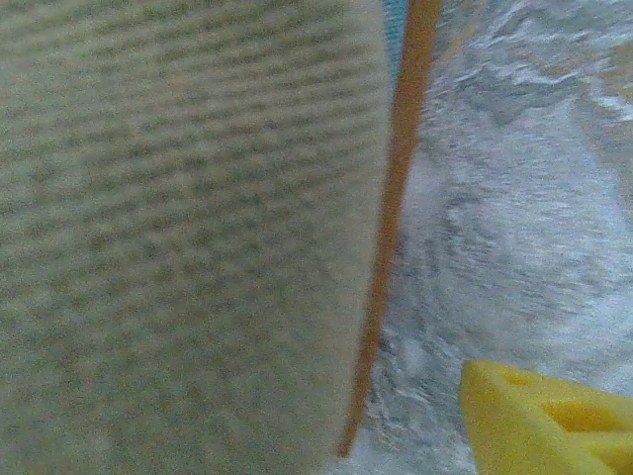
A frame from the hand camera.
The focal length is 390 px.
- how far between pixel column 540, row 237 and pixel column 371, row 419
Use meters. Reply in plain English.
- The straight-line distance between pixel column 540, row 237 and pixel column 371, row 419 is 0.069 m.
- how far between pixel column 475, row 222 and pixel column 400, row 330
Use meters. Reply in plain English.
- The straight-line distance between pixel column 475, row 222 and pixel column 400, row 330 is 0.037 m.
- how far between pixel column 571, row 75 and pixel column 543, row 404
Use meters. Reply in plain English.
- The straight-line distance between pixel column 571, row 75 and pixel column 543, row 404 is 0.081 m.
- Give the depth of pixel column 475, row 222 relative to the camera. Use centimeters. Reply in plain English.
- In camera coordinates, pixel column 475, row 222 has a depth of 10.5 cm.
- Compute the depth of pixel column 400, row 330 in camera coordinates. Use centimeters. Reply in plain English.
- Seen from the camera, pixel column 400, row 330 lies at a depth of 11.1 cm.
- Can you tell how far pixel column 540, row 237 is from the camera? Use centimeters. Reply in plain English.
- The range from the camera to pixel column 540, row 237 is 10.1 cm.
